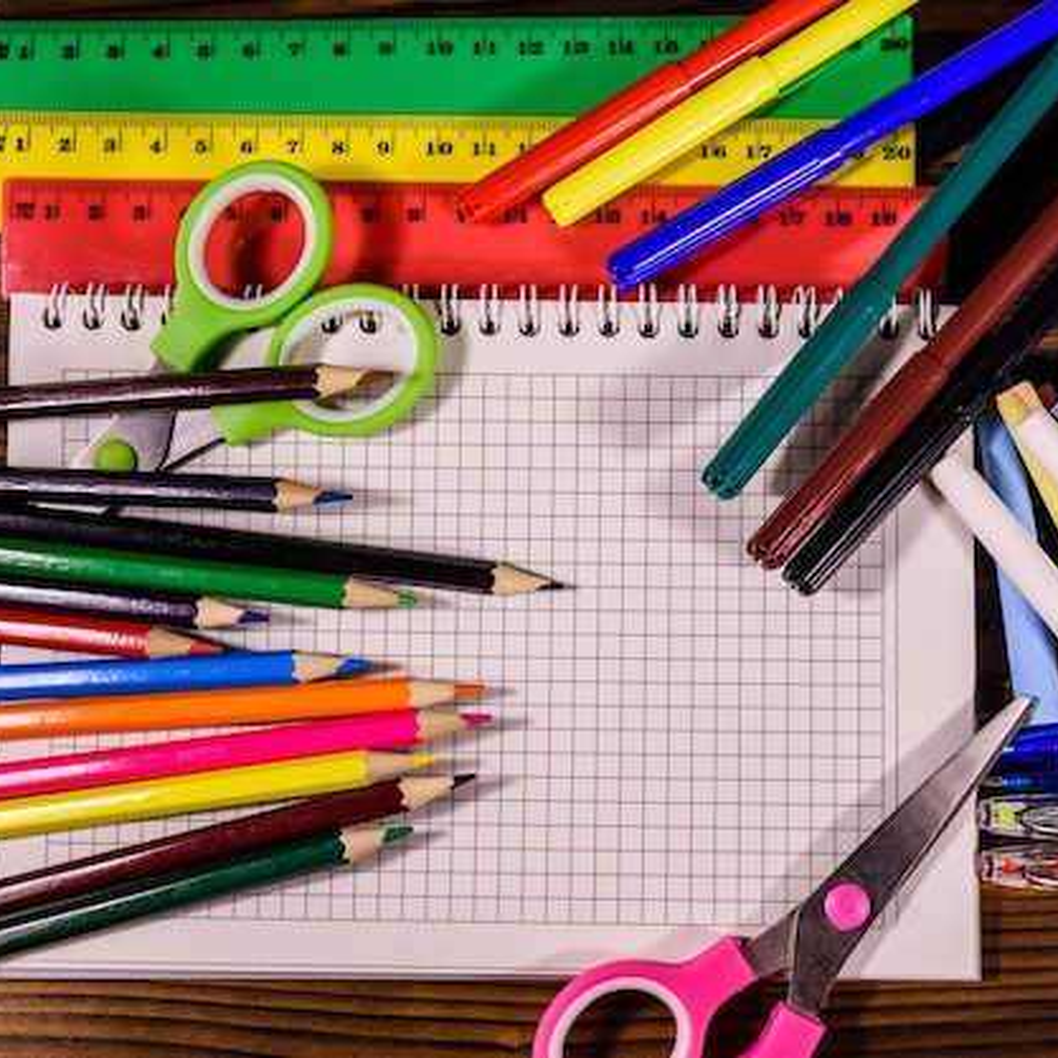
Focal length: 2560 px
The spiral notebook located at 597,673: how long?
about 20.5cm

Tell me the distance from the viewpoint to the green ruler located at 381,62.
about 56.4cm

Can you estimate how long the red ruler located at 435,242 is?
about 20.5cm

